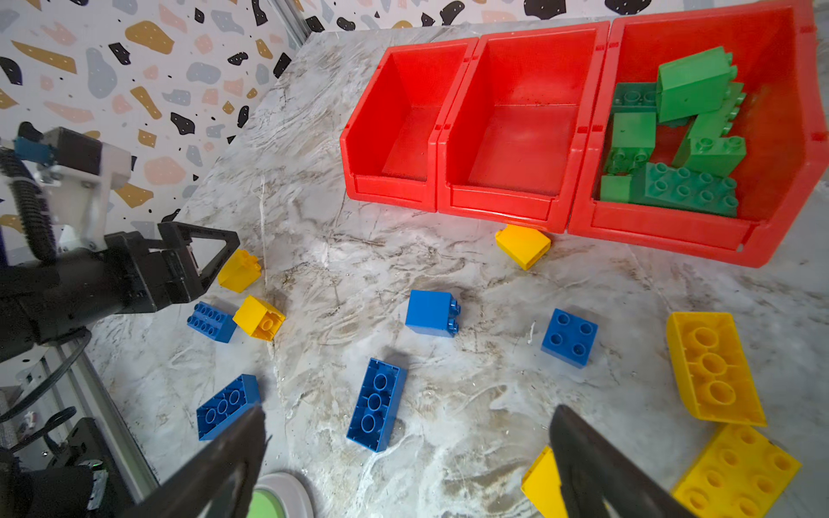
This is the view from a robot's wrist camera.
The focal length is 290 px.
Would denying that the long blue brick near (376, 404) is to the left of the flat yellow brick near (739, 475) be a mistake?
yes

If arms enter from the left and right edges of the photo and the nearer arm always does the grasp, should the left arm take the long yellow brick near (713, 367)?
no

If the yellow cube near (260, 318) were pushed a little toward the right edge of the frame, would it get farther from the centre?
no

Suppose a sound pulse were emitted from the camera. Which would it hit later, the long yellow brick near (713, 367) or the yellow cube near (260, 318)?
the yellow cube

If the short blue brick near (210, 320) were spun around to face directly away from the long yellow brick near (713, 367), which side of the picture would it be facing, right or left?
left

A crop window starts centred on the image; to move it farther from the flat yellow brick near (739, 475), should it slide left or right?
left

